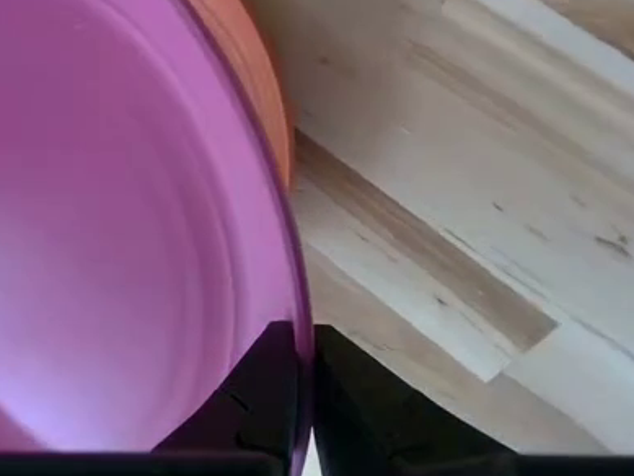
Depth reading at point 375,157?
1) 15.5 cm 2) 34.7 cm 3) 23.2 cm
3
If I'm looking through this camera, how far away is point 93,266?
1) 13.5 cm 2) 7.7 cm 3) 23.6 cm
1
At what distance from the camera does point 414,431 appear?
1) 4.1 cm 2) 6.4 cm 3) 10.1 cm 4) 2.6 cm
2
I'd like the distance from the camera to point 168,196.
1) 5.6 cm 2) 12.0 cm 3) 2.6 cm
2
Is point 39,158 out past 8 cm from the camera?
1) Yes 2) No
1
